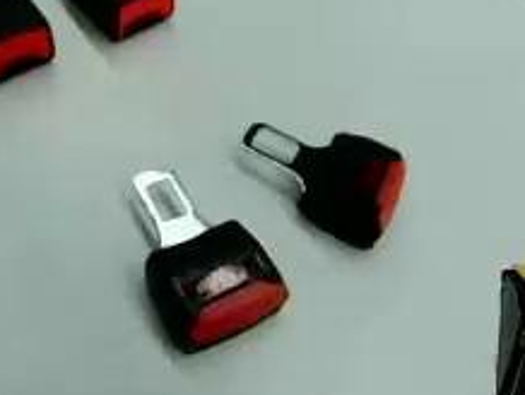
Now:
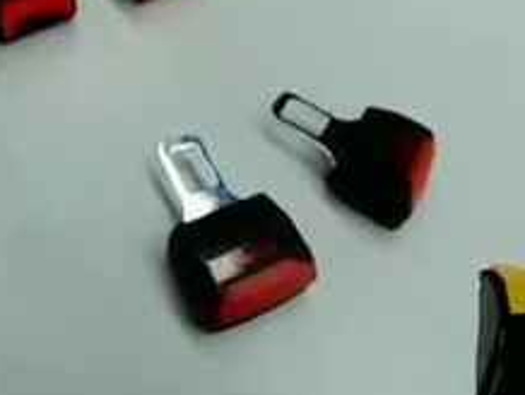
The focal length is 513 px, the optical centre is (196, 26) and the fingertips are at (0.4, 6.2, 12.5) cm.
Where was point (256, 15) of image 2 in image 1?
[228, 48]
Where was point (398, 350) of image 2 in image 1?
[372, 363]
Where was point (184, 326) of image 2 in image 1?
[163, 347]
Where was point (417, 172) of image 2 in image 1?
[387, 193]
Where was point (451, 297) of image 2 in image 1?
[423, 313]
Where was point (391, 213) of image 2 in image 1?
[362, 234]
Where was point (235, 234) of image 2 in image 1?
[208, 259]
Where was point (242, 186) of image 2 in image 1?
[214, 214]
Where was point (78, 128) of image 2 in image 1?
[59, 165]
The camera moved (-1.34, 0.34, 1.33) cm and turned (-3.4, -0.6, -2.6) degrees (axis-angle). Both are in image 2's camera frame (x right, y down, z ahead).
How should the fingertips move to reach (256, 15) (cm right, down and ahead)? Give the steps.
Match in image 1: (228, 48)
Lens distortion: small
Corrected for the turn = (228, 48) rotated by (3.4, 0.6, 2.6) degrees = (233, 19)
Disparity in x = 233 − 256 = -23 px
Pixels from centre = 233 − 196 = 37 px
Depth = (focal length × move right − pixels from centre × move ahead) ÷ disparity = (513 × (-1.34) − 37 × 1.33) ÷ (-23) = (-687.42 − 49.21) ÷ (-23) = -736.63 ÷ (-23) = 32.0 cm
Right of the camera = (x − centre x) × depth ÷ focal length = (256 − 196) × 32.0 ÷ 513 = 3.7 cm
Down from the camera = (y − centre y) × depth ÷ focal length = (15 − 26) × 32.0 ÷ 513 = -0.7 cm
From the fingertips = (right, down, depth) − fingertips = (3.7, -0.7, 32.0) − (0.4, 6.2, 12.5) = (3.3, -6.9, 19.5) cm
Between the fingers? no
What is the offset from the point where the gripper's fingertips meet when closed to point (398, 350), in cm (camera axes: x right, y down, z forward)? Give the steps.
Match in image 1: (372, 363)
Lens distortion: too large to triangulate
Depth by eye ≈ 18.5 cm
Right of the camera ≈ 9.1 cm
Down from the camera ≈ 14.6 cm
From the fingertips = (right, down, depth) − fingertips = (9.1, 14.6, 18.5) − (0.4, 6.2, 12.5) = (8.7, 8.4, 6.0) cm
Between the fingers? no
